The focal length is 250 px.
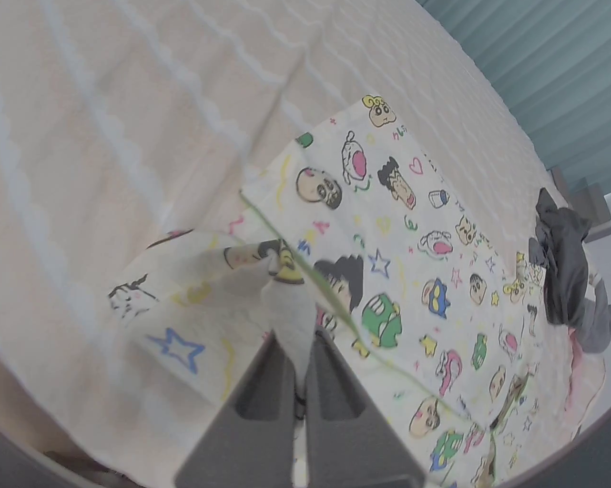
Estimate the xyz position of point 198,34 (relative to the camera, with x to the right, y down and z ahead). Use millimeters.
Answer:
(-111, -209, 182)

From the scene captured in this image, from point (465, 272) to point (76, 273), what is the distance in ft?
1.259

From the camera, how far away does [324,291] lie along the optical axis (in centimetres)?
17.7

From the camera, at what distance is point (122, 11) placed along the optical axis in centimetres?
14.4

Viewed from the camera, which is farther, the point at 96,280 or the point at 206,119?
the point at 206,119

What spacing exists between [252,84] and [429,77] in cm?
43.7

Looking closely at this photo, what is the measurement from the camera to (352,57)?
29.5cm

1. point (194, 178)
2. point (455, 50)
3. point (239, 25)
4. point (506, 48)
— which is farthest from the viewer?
point (506, 48)

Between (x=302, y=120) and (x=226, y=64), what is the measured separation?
0.310ft

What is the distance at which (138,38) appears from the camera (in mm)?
151

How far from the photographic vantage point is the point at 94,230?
12.2 centimetres

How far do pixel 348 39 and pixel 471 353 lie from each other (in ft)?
1.582

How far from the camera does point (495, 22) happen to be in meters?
0.712

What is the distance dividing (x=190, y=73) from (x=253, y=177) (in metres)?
0.115

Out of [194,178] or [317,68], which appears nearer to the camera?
[194,178]

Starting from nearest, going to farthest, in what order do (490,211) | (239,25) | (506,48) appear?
(239,25) → (490,211) → (506,48)

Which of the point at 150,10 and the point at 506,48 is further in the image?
the point at 506,48

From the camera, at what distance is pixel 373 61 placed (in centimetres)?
32.2

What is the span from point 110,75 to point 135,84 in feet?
0.082

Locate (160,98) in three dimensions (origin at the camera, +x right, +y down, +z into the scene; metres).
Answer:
(-0.116, -0.111, 0.155)

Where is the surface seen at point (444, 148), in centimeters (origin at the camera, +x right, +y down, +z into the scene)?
(23.0, -14.8, 35.1)

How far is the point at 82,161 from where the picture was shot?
0.122 m

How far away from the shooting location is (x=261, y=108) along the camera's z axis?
195mm
